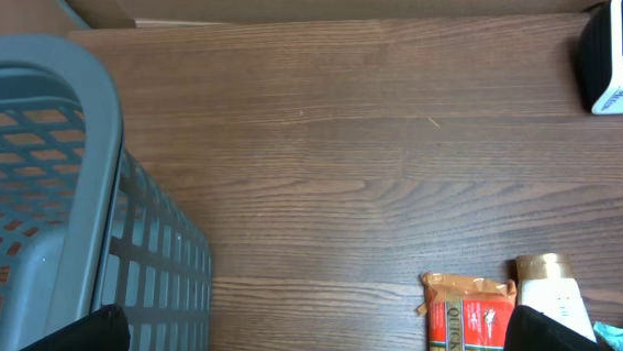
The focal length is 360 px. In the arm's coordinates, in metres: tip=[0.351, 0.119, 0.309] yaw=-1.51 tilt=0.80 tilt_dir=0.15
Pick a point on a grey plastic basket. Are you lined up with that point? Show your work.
Grey plastic basket: at (79, 240)
Going straight down, the gripper lands at: (333, 327)
Error right in the image ≈ -0.099 m
Error up in the image ≈ 0.032 m
Image right, in the arm's axes = (cos(yaw), sin(yaw)) = (cos(-1.51), sin(-1.51)) = (0.061, -0.998)
Image up, in the arm's axes = (-sin(yaw), cos(yaw)) = (0.998, 0.061)
Move = error right × image right + error up × image up = -0.099 × (0.061, -0.998) + 0.032 × (0.998, 0.061) = (0.026, 0.101) m
Goal = tip + move = (0.351, 0.119) + (0.026, 0.101) = (0.377, 0.220) m
Distance to move = √(0.026² + 0.101²) = 0.104 m
Lined up (within 0.02 m)? 0.104 ≥ 0.02, so no
